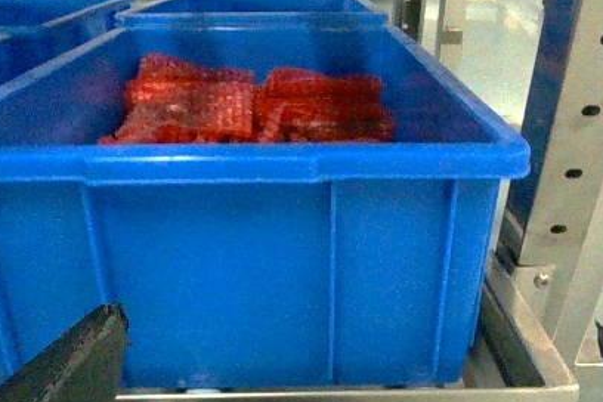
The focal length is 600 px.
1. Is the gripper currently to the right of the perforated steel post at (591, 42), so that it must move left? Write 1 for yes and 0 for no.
0
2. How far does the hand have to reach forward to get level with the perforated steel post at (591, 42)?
0.302 m
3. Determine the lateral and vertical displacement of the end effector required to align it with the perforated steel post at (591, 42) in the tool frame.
right by 0.169 m, down by 0.040 m
